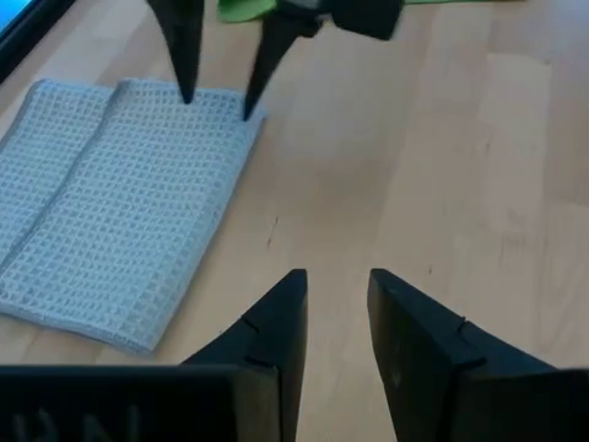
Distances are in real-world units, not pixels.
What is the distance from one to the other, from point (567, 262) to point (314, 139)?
0.18 m

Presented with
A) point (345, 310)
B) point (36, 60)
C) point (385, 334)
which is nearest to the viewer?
point (385, 334)

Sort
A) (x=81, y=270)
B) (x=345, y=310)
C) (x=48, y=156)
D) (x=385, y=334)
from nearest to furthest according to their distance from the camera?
1. (x=385, y=334)
2. (x=345, y=310)
3. (x=81, y=270)
4. (x=48, y=156)

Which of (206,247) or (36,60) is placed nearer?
(206,247)

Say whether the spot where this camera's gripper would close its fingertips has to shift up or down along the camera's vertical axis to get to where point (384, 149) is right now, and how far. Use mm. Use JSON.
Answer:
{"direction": "up", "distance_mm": 72}

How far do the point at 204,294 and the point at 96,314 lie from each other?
0.07 metres

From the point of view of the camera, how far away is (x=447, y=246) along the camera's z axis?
0.24 metres

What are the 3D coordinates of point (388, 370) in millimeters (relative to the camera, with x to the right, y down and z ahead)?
(21, 33, 87)

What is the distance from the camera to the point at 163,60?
367 mm

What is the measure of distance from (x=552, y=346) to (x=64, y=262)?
30.7 cm

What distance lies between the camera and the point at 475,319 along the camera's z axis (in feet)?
0.72

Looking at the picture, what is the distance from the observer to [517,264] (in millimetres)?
233

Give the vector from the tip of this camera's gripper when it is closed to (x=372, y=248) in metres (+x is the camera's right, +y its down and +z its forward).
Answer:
(0.038, -0.003, 0.141)

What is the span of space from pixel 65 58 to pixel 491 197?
1.320ft

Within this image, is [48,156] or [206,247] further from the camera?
[48,156]

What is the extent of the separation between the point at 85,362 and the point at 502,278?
0.25 metres

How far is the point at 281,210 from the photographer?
0.893 feet

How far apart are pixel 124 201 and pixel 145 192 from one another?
0.65 inches

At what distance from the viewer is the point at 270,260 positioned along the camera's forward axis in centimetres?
25.5

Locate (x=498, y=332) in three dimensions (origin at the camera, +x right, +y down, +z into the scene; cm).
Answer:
(11.2, 6.1, 21.6)

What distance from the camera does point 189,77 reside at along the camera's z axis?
0.857 ft

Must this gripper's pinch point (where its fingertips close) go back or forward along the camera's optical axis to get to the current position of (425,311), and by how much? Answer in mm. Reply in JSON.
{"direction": "back", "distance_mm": 30}

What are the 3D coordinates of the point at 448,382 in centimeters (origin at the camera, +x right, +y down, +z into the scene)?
(2.4, 2.5, 6.1)

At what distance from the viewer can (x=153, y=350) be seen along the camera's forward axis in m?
0.24

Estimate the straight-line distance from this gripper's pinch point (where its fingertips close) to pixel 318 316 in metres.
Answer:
0.13

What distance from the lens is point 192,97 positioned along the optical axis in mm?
272
